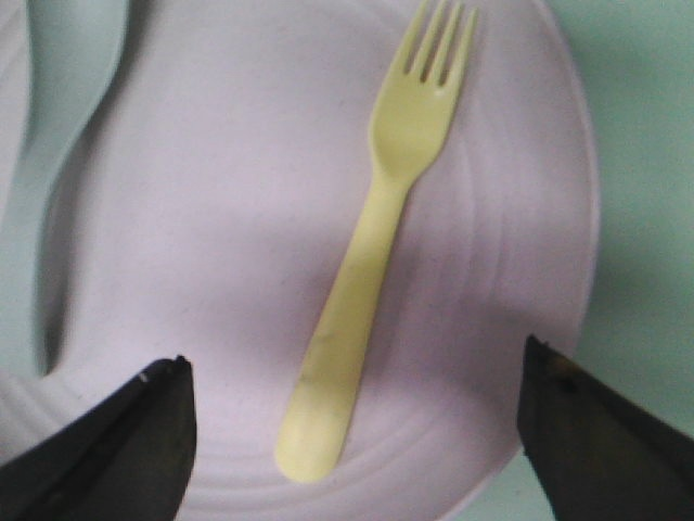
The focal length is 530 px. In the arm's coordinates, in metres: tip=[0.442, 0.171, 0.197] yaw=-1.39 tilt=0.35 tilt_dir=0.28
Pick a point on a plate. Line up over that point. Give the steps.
Plate: at (210, 200)
Going straight down, the gripper lands at: (362, 339)
Offset right in the picture ≈ -0.052 m
Offset up in the picture ≈ 0.049 m
Picture right, in the arm's axes = (cos(yaw), sin(yaw)) = (cos(-1.39), sin(-1.39)) = (0.180, -0.984)
Picture up, in the arm's axes = (-sin(yaw), cos(yaw)) = (0.984, 0.180)
Move = offset right · picture right + offset up · picture up = -0.052 · (0.180, -0.984) + 0.049 · (0.984, 0.180) = (0.039, 0.060) m
Target = tip + move = (0.442, 0.171) + (0.039, 0.060) = (0.481, 0.231) m
Distance to move = √(0.039² + 0.060²) = 0.072 m
Lined up before the move (within 0.02 m)? 0.072 ≥ 0.02, so no
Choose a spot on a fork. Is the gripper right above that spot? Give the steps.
Fork: at (420, 91)
Going straight down, the gripper lands at: (362, 339)
Offset right in the picture ≈ 0.021 m
Offset up in the picture ≈ 0.084 m
Picture right, in the arm's axes = (cos(yaw), sin(yaw)) = (cos(-1.39), sin(-1.39)) = (0.180, -0.984)
Picture up, in the arm's axes = (-sin(yaw), cos(yaw)) = (0.984, 0.180)
Move = offset right · picture right + offset up · picture up = 0.021 · (0.180, -0.984) + 0.084 · (0.984, 0.180) = (0.086, -0.006) m
Target = tip + move = (0.442, 0.171) + (0.086, -0.006) = (0.528, 0.165) m
Distance to move = √(0.086² + (-0.006)²) = 0.086 m
Lined up (within 0.02 m)? 0.086 ≥ 0.02, so no
